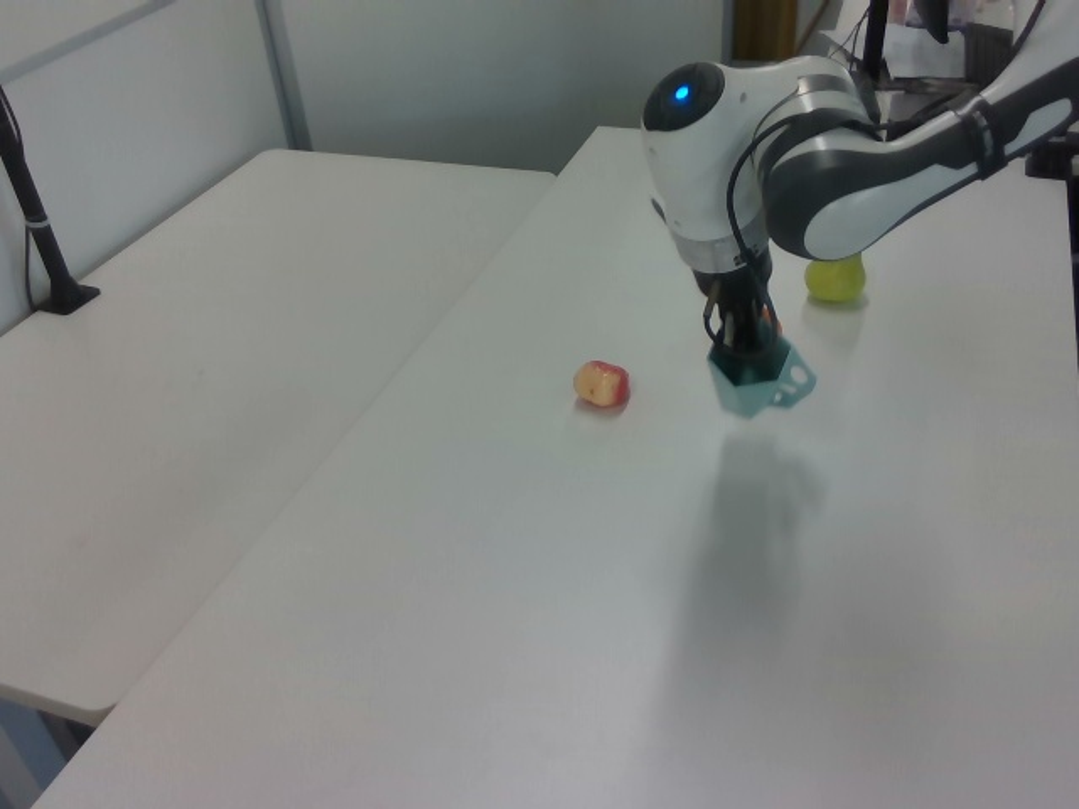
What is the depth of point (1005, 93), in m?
0.74
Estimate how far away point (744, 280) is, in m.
0.95
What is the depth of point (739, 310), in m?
0.99
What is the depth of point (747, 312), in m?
1.01
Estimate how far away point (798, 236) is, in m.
0.79
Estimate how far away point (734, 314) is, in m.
0.99
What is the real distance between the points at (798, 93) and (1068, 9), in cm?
19.3
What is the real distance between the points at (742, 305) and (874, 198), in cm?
24.6
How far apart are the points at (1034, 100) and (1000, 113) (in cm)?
2.5
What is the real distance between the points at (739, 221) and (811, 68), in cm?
13.5
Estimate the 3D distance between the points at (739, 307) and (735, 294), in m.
0.03
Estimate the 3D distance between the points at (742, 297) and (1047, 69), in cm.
32.4
